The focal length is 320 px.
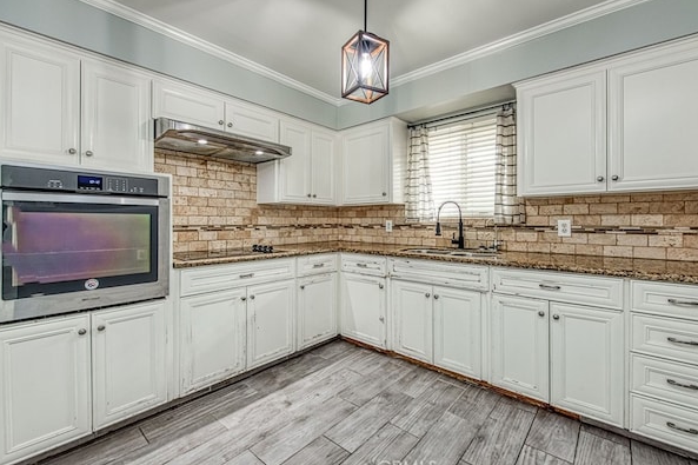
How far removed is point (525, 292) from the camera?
207cm

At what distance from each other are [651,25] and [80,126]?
11.3 feet

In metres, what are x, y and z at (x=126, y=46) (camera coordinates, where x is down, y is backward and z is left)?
(-1.20, -2.10, 1.43)

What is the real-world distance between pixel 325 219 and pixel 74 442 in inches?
112

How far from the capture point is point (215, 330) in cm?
232

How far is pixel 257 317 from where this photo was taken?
2.56m

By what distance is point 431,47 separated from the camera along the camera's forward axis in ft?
8.29

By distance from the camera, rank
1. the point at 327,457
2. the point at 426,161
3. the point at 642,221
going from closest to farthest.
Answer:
the point at 327,457
the point at 642,221
the point at 426,161

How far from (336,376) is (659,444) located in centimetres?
194

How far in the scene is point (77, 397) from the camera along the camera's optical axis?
178cm

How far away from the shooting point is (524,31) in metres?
2.29

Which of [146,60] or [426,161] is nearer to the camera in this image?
[146,60]

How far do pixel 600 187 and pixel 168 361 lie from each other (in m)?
3.01

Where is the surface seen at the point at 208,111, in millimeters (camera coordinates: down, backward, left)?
(-954, -2543, 1095)

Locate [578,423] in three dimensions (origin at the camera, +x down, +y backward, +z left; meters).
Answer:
(1.13, -1.88, -1.37)

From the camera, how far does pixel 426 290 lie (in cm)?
257

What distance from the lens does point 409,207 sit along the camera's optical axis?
3.38 m

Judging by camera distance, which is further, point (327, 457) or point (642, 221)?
point (642, 221)

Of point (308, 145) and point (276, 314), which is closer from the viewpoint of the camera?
point (276, 314)

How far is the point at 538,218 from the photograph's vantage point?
2576mm

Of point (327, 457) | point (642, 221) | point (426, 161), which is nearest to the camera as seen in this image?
point (327, 457)

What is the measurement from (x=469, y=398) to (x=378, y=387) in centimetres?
63

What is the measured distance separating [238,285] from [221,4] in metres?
1.90
